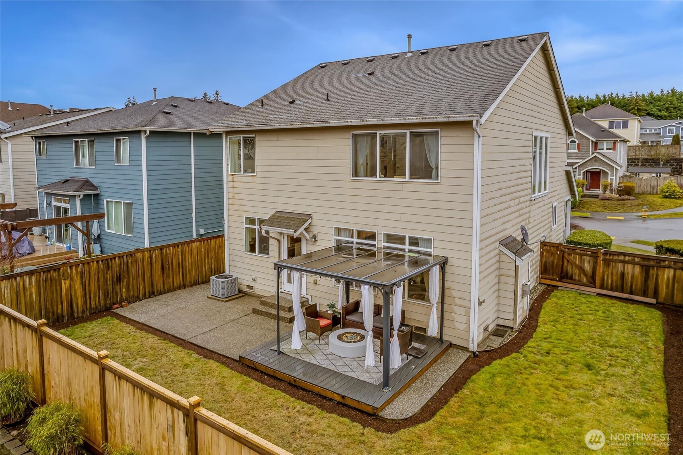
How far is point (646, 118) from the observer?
227 feet

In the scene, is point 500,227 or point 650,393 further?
point 500,227

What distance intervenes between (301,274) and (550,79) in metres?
10.9

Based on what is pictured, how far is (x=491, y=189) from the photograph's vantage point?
1016 centimetres

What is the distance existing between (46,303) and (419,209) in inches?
404

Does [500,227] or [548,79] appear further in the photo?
[548,79]

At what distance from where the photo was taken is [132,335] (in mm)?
11078

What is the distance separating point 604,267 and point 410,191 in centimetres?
745

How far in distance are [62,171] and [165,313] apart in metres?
13.4

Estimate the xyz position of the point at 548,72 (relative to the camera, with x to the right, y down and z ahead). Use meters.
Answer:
(6.75, -5.07, 13.77)

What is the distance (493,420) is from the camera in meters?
7.24

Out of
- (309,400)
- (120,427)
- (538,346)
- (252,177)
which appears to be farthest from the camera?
(252,177)

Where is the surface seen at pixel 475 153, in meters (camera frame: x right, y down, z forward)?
(2.98, -1.65, 9.36)

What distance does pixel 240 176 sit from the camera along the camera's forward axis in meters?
14.0

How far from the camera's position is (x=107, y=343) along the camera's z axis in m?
10.5

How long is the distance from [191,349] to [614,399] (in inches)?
357

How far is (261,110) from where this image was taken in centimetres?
1428

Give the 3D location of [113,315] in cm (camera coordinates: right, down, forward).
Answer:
(-678, 263, 1253)

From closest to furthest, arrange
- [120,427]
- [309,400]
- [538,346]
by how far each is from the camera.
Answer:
1. [120,427]
2. [309,400]
3. [538,346]

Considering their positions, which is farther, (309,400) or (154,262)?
(154,262)

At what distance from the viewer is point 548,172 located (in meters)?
14.9

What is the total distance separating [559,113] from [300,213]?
417 inches

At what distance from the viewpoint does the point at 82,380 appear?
6.23 metres
